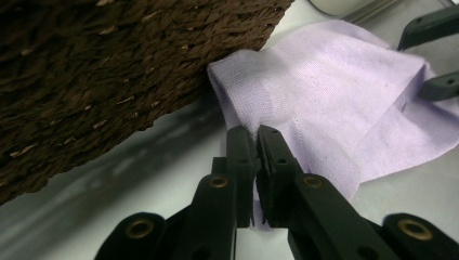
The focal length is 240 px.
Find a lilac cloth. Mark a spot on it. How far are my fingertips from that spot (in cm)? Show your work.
Where the fingertips would meet: at (250, 145), depth ~ 11.4 cm
Lilac cloth: at (327, 87), depth ~ 14.0 cm
Ahead = object depth - fingertip depth = 14.0 - 11.4 = 2.6 cm
Right of the fingertips ~ 4.9 cm
Down from the fingertips ~ -3.3 cm
Total distance = sqrt(ahead**2 + right**2 + down**2) = sqrt(2.6**2 + 4.9**2 + (-3.3)**2) = 6.5 cm
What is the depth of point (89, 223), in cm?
10.7
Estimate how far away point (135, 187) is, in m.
0.117
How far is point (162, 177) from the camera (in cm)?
12.3
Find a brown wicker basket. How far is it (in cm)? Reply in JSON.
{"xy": [105, 59], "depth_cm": 6.6}
